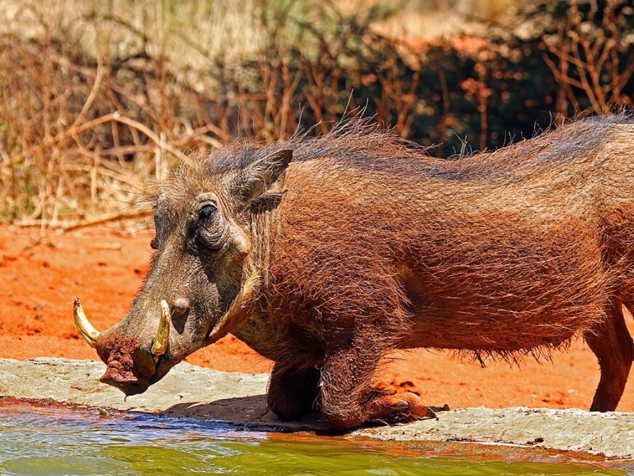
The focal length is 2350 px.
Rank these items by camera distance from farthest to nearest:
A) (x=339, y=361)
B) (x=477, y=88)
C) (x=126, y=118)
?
(x=477, y=88), (x=126, y=118), (x=339, y=361)

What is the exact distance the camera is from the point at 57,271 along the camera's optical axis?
15844 mm

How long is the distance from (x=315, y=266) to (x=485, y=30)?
18.9 metres

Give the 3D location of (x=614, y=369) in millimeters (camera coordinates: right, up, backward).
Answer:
(1346, -595, -10599)

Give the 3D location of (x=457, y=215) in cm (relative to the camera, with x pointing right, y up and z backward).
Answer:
(56, 9, -930)

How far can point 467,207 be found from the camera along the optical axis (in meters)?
9.34

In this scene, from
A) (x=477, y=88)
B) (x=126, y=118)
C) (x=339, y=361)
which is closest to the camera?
(x=339, y=361)

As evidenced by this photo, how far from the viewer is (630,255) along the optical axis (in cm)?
993

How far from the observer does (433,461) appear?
8560 mm

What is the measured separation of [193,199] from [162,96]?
10.0m

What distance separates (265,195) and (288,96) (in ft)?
32.6

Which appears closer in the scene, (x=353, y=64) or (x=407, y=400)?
(x=407, y=400)

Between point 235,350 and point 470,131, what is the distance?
1133 cm

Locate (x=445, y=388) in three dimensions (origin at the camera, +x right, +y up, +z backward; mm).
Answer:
(642, -753, -11729)

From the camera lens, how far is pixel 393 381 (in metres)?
11.7

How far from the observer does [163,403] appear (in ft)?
34.4

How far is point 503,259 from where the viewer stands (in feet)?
30.6

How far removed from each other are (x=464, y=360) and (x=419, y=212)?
13.6 ft

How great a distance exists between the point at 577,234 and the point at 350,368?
3.92 feet

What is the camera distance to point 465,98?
24847mm

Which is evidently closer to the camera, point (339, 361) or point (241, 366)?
point (339, 361)

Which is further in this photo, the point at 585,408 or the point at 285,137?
the point at 285,137

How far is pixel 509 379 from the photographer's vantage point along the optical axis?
12590 millimetres
